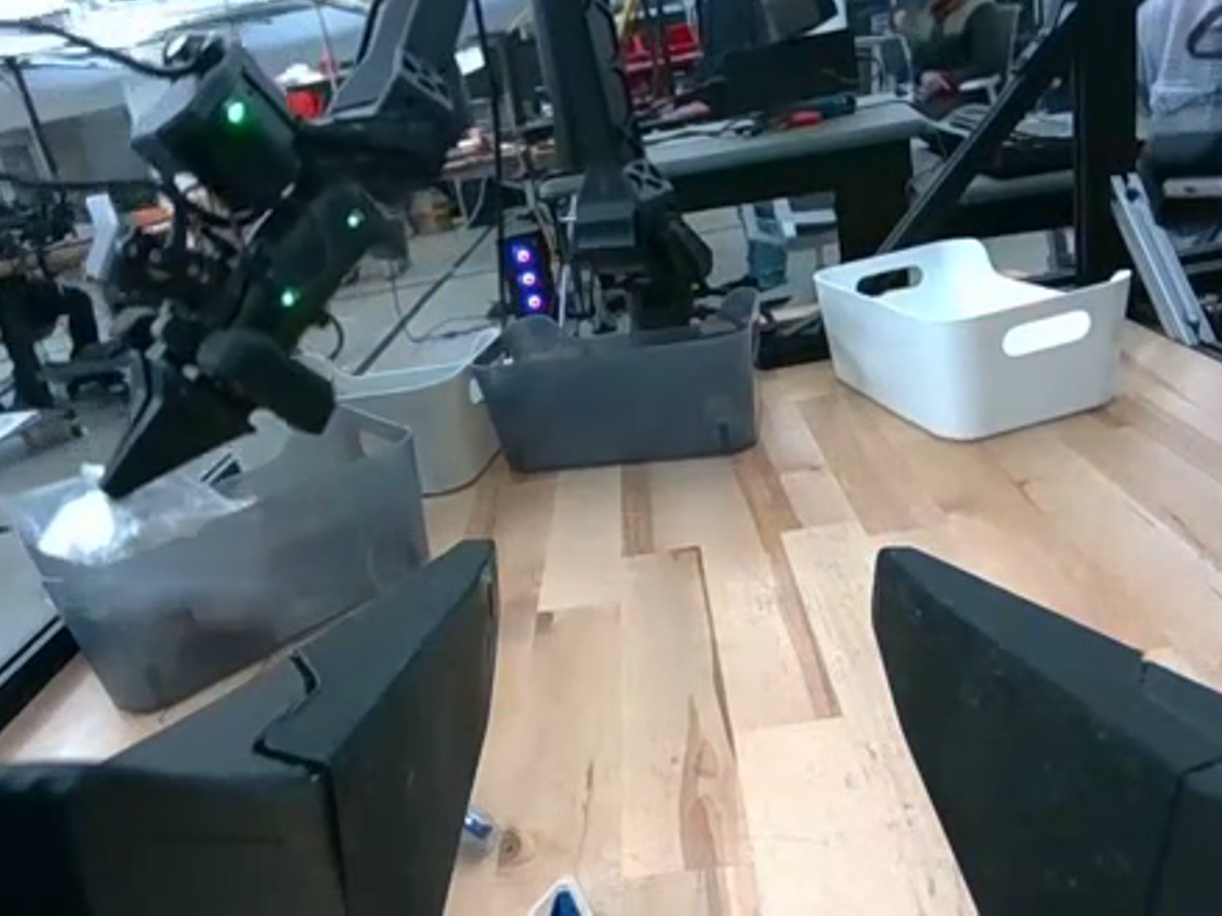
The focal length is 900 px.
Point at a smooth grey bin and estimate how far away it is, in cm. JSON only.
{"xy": [182, 613], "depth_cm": 40.2}
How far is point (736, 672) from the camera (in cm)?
32.0
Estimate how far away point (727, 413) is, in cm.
51.3
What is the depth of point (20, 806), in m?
0.04
